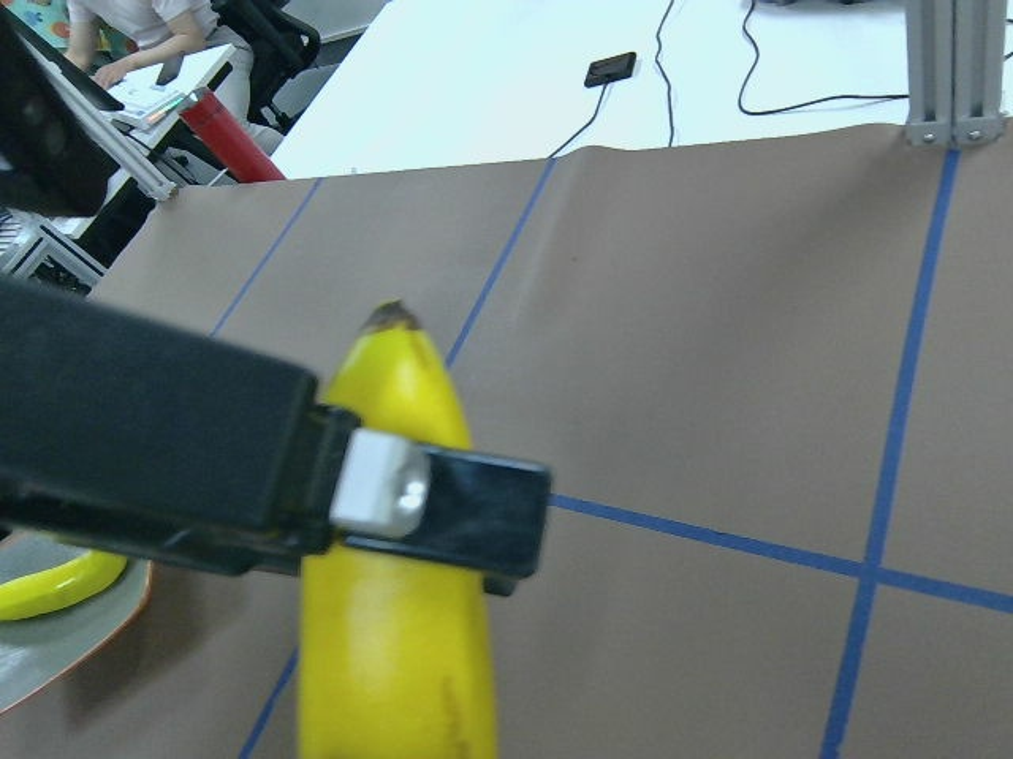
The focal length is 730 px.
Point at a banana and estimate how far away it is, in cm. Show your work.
Pixel: (54, 589)
Opposite edges: (54, 566), (69, 606)
Apparent size = √((69 − 54)² + (606 − 566)²) = 43 px
Physical size ≈ 4.1 cm
Depth = focal length × physical size / apparent size = 730 × 4.1 / 43 = 69.6 cm
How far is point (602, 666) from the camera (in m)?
0.487
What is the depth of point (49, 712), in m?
0.695
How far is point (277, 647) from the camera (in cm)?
61.9
